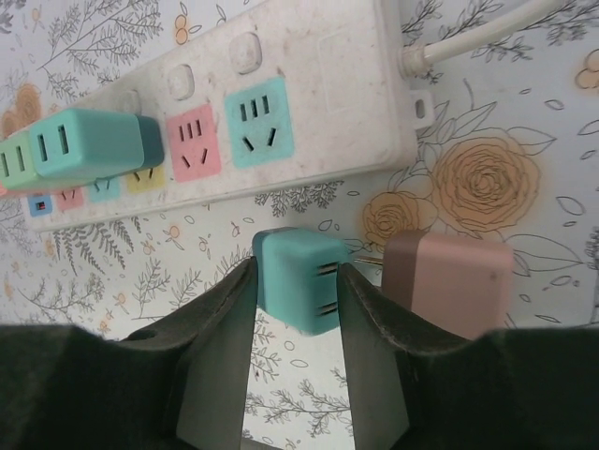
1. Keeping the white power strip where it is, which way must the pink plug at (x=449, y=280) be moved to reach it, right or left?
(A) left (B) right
(A) left
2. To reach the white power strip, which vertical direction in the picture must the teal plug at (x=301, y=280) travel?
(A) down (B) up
(B) up
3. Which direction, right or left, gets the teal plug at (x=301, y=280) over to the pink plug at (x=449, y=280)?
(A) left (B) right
(B) right
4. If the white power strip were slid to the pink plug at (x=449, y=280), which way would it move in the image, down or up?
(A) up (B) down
(B) down
